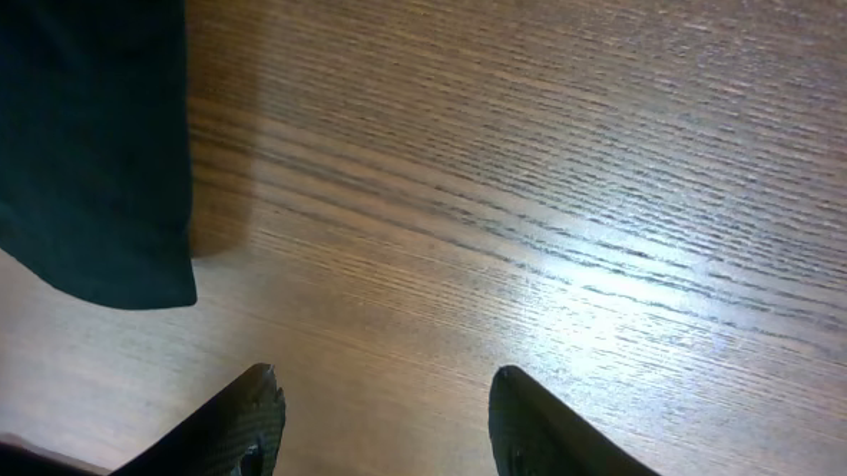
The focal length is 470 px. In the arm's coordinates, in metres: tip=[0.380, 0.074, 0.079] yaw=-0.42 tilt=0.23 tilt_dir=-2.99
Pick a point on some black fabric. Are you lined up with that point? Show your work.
Black fabric: at (62, 164)
Going straight down, the gripper lands at: (432, 190)
Offset right in the picture: about -0.141 m
Offset up in the picture: about 0.004 m
Picture right, in the arm's axes = (cos(yaw), sin(yaw)) = (cos(-0.42), sin(-0.42)) = (0.913, -0.408)
Picture up, in the arm's axes = (-sin(yaw), cos(yaw)) = (0.408, 0.913)
Move = offset right * picture right + offset up * picture up = -0.141 * (0.913, -0.408) + 0.004 * (0.408, 0.913) = (-0.127, 0.061) m
Goal = tip + move = (0.380, 0.074) + (-0.127, 0.061) = (0.253, 0.135) m
Length of the move = sqrt((-0.127)^2 + 0.061^2) = 0.141 m
Lined up (within 0.02 m)? 0.141 >= 0.02, so no
